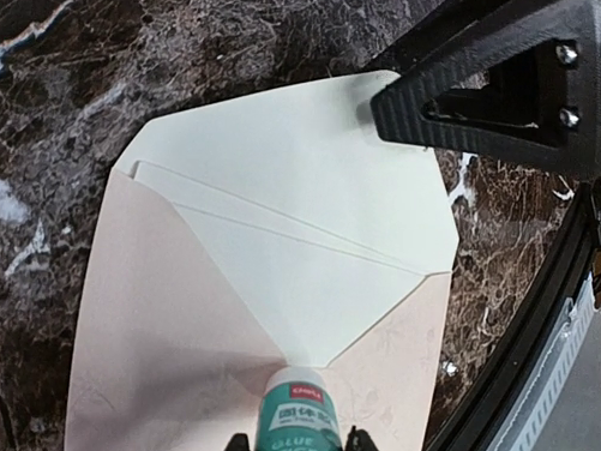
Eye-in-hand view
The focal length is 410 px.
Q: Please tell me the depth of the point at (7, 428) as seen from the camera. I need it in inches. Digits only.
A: 3.4
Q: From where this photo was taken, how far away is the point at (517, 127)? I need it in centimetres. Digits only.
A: 12.0
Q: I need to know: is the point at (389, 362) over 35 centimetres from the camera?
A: no
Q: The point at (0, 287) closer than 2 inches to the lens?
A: no
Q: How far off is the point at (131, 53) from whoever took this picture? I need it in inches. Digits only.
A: 4.4
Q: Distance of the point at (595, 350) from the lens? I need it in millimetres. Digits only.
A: 353
